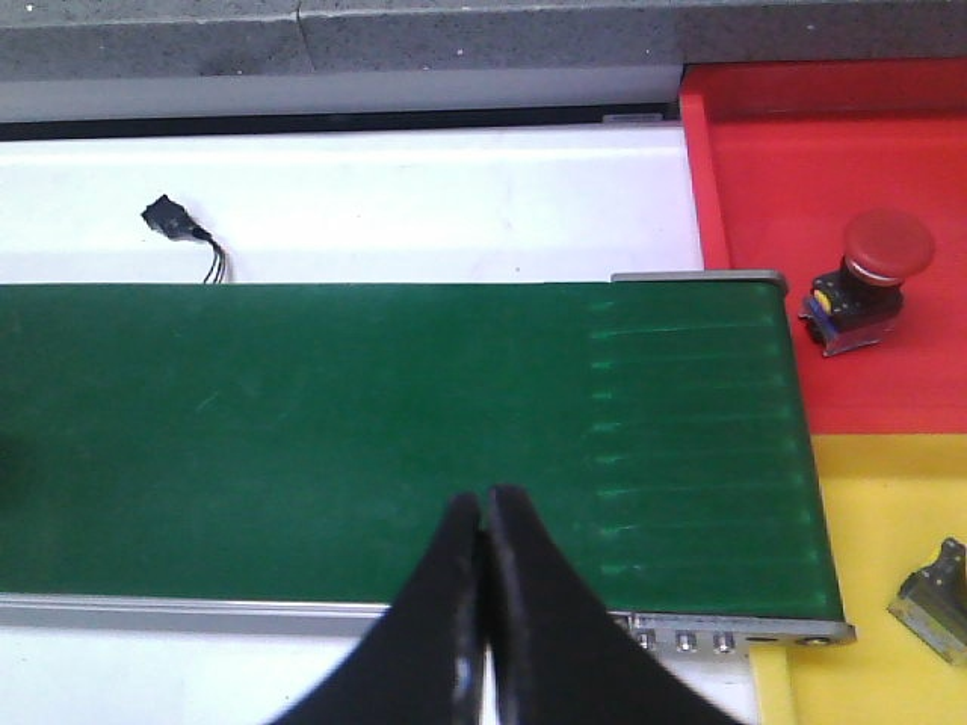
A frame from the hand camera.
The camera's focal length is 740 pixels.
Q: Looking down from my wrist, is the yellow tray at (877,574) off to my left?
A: nope
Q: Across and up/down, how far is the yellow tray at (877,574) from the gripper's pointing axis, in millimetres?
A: right 171mm, down 136mm
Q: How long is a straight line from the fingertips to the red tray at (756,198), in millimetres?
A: 377mm
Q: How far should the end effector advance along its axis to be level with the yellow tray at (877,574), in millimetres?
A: 169mm
